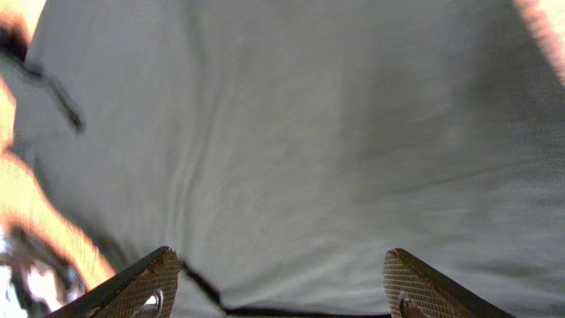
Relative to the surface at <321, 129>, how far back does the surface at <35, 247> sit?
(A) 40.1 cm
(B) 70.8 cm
A
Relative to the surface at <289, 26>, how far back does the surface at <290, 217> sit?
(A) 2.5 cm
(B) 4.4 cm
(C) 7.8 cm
C
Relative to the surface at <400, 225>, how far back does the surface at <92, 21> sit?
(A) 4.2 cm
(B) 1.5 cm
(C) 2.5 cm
A
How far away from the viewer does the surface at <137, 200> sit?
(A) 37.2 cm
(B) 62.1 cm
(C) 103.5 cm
A
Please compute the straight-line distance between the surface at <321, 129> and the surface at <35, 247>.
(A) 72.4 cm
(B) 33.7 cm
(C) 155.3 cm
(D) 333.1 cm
A
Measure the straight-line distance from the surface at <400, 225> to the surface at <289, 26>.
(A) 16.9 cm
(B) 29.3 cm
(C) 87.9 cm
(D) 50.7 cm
A
